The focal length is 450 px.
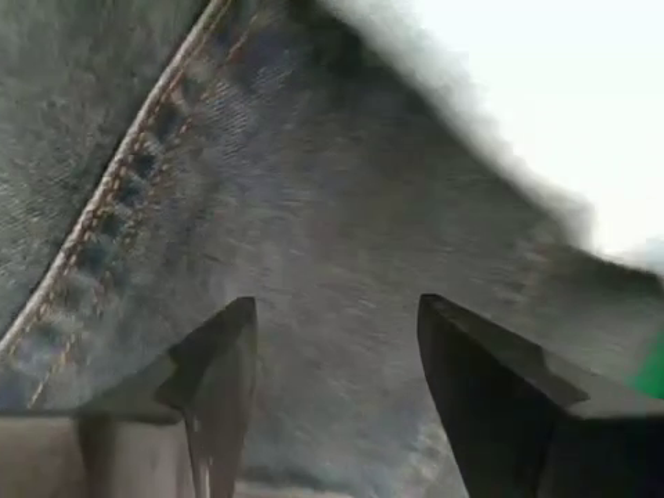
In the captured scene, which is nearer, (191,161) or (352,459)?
(191,161)

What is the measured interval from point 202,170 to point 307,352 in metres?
0.061

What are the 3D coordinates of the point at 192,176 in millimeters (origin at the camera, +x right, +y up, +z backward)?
(-34, 18, -107)

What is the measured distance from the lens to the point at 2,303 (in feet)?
0.341

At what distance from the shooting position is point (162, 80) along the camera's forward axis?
0.098 meters

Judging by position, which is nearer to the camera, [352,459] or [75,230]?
[75,230]

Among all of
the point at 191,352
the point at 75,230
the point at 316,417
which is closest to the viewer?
the point at 191,352

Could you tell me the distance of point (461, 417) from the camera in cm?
8.6

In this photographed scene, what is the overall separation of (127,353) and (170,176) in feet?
0.165

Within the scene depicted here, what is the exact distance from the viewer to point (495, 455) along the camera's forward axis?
0.075m

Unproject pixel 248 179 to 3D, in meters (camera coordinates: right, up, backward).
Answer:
(-0.021, 0.017, -0.110)

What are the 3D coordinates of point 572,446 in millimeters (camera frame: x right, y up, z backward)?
(30, -24, -58)

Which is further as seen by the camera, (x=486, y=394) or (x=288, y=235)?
(x=288, y=235)

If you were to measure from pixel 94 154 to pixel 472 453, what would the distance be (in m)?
0.101

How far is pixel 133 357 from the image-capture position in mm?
118

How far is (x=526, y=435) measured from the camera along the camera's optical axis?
0.067 meters

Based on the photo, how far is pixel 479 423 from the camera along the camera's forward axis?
0.260 ft

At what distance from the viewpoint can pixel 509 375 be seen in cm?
7.0

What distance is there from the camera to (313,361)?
0.440 ft

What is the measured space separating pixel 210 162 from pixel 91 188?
2.9 cm

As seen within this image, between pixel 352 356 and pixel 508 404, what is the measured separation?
0.070 metres

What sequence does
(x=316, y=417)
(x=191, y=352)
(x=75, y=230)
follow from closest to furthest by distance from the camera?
(x=191, y=352) → (x=75, y=230) → (x=316, y=417)
